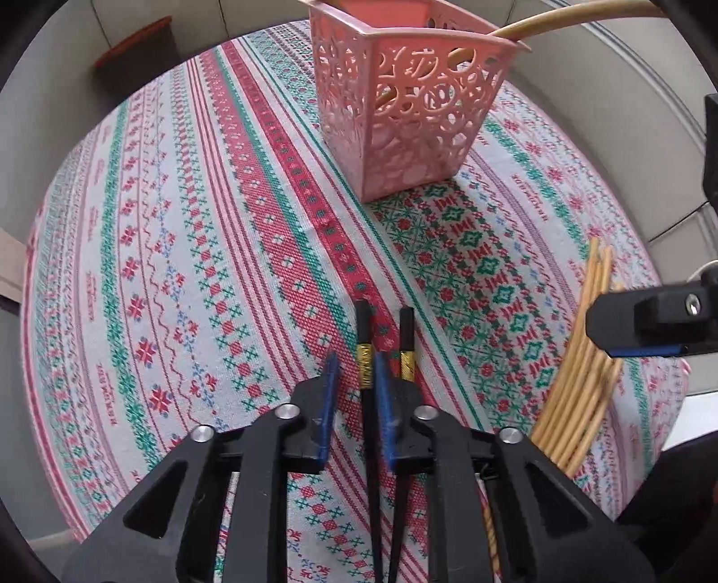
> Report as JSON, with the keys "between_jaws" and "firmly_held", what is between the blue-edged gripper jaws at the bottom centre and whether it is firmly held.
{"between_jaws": "black stick with a gold band, like a chopstick", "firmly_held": "unclear"}
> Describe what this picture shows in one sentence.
A gripper reaches over a round table with a patterned cloth, on which there are dark and light-coloured sticks and a pink plastic container.
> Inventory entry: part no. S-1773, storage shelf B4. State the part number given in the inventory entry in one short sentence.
The part number is S-1773.
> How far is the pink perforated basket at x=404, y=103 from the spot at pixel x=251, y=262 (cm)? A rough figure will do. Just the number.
10
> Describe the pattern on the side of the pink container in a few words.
Openwork of circles and loops
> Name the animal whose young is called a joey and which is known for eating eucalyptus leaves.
The koala
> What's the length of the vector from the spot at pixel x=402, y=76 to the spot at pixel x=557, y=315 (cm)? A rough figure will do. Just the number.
15
